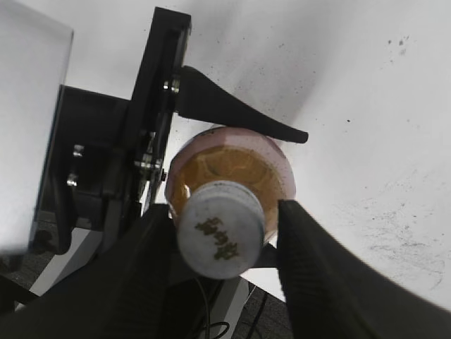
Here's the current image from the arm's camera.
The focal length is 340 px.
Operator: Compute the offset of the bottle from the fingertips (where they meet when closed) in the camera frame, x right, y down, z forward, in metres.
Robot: (-0.007, -0.018, 0.018)
